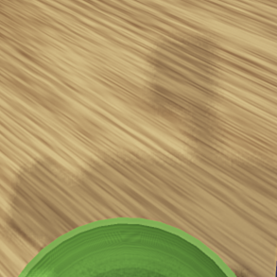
farther item, pixel <75, 3> vs pixel <98, 234> - Pixel <75, 3>
pixel <80, 27> vs pixel <268, 66> farther - Pixel <80, 27>
depth of pixel <94, 87> - 28 cm
depth of pixel <62, 133> - 27 cm
pixel <59, 202> depth from viewpoint - 24 cm
pixel <94, 87> ↔ pixel <98, 234> distance - 12 cm
